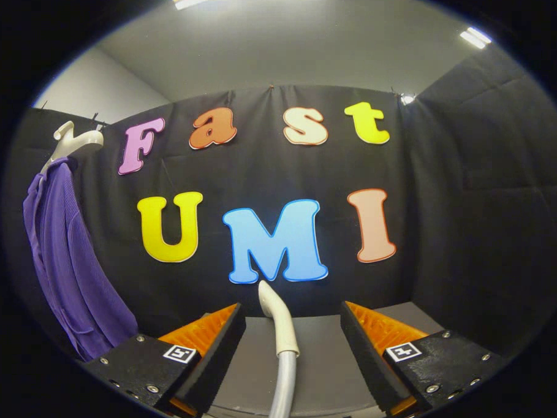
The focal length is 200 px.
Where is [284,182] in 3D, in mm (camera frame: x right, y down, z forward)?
(22, -113, 733)

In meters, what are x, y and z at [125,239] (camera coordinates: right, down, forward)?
(-0.677, 0.141, 0.688)

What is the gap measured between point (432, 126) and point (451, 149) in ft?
0.491

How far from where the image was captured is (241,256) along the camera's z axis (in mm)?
690

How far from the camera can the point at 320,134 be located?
760 millimetres

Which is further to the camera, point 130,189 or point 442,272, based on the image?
point 130,189

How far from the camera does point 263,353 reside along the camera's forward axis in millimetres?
275

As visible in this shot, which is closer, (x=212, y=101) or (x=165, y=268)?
(x=165, y=268)

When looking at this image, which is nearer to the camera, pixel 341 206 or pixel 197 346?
pixel 197 346

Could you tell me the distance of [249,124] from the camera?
79.3 centimetres

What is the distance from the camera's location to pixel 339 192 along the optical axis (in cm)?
71.1

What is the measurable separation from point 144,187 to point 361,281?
0.991 meters

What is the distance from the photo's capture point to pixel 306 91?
2.663 ft

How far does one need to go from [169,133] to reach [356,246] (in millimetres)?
989

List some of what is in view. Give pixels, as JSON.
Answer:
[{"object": "grey hose", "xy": [283, 389]}, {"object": "pale hanger", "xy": [75, 141]}]

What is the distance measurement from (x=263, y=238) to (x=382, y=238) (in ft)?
1.458

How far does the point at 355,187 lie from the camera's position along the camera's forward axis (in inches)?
27.96

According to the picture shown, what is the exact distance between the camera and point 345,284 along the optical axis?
2.143 ft
